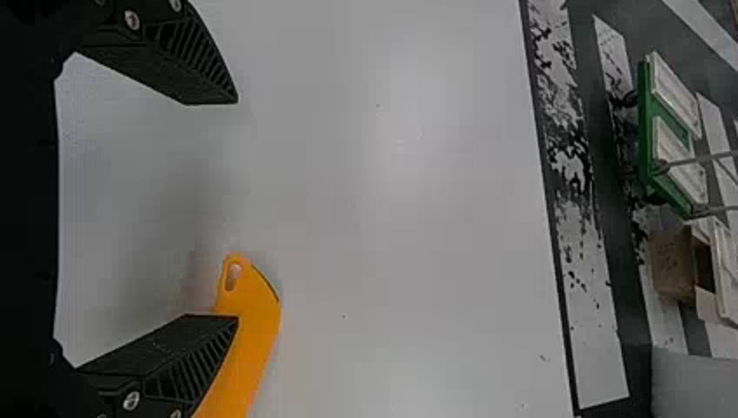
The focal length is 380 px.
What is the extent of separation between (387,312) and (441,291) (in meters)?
0.050

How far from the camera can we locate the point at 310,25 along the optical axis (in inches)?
10.44

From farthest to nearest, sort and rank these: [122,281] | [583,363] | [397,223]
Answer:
[583,363]
[397,223]
[122,281]

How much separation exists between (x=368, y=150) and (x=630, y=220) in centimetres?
236.4

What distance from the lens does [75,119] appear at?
176 mm

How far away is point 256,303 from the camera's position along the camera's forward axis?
0.196 m

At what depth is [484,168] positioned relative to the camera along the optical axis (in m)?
0.332

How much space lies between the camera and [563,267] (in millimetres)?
1657

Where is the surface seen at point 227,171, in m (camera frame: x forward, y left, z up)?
(0.209, 0.082, 0.020)

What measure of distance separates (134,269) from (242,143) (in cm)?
8.6

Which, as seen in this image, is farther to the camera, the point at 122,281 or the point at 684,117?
the point at 684,117

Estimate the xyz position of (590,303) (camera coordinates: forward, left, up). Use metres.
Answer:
(1.711, -0.984, -0.440)

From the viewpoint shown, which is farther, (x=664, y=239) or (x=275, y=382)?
(x=664, y=239)

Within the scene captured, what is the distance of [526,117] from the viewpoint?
0.385m

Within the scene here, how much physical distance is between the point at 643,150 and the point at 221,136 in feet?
7.784

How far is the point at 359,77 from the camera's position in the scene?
0.912 feet

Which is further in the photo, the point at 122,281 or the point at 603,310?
the point at 603,310

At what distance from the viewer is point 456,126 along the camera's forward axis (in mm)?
325

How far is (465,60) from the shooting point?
0.353 meters

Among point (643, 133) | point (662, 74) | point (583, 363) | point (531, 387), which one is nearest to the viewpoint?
point (531, 387)

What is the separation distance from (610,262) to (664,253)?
0.470 meters

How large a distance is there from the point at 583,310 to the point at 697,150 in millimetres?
2339

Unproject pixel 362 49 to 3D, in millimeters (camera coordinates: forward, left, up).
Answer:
(287, 9, 120)
